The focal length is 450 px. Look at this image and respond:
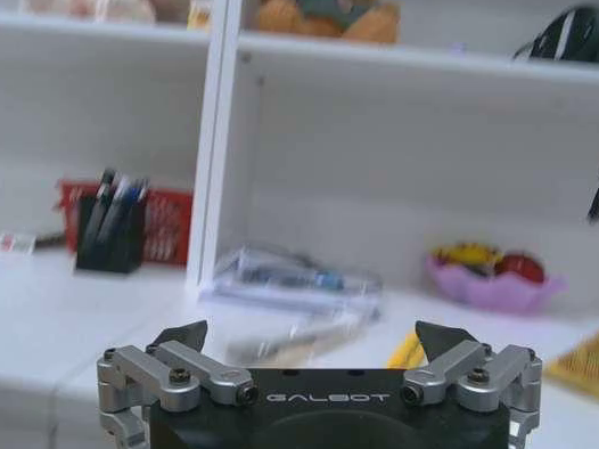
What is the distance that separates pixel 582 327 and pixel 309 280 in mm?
395

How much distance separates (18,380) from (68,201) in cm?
44.7

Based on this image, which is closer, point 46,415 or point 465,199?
point 46,415

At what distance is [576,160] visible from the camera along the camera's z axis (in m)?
0.804

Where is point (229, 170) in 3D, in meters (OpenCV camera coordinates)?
(-0.101, -0.078, 0.642)

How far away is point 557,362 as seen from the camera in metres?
0.419

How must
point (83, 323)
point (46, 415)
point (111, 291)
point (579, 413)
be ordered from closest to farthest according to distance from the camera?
1. point (46, 415)
2. point (579, 413)
3. point (83, 323)
4. point (111, 291)

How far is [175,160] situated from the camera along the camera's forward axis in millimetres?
851

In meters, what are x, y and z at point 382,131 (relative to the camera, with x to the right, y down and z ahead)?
(0.151, -0.170, 0.823)

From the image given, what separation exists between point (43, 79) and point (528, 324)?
3.108 ft

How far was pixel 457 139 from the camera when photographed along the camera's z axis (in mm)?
815

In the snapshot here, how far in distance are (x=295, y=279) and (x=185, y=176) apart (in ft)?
1.194

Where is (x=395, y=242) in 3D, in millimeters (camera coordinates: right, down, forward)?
(179, 33, 839)

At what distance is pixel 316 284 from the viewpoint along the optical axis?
0.614 meters

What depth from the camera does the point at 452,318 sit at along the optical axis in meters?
0.598

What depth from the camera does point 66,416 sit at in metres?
0.293

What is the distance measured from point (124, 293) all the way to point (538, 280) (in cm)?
61.1

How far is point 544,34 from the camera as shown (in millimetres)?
652

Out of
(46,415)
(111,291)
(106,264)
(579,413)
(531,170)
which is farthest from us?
(531,170)

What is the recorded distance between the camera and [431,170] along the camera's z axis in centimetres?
82.3

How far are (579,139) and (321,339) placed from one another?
660 millimetres

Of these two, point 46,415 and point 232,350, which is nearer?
point 46,415

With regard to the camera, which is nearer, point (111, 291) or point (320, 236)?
point (111, 291)
